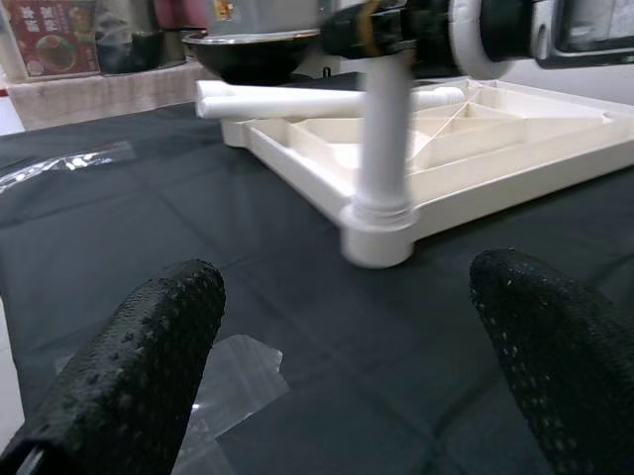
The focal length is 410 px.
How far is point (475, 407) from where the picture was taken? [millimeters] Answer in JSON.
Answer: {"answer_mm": 180}
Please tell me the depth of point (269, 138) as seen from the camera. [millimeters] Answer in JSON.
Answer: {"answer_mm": 461}
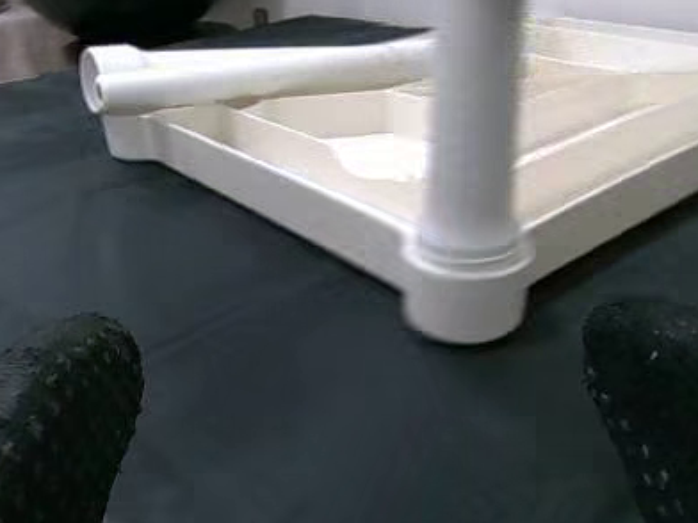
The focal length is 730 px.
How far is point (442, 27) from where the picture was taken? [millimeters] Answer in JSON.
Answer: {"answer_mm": 246}
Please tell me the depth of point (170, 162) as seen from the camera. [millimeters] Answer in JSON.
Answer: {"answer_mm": 453}
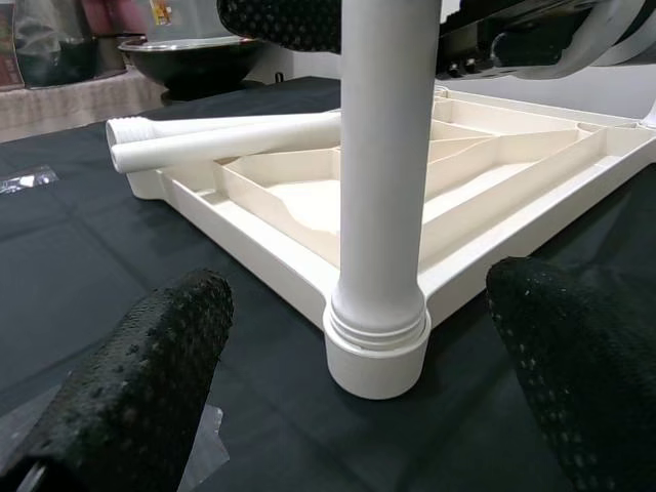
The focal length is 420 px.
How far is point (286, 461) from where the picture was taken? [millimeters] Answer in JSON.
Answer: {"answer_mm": 156}
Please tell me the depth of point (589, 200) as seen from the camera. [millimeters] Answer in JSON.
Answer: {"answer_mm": 313}
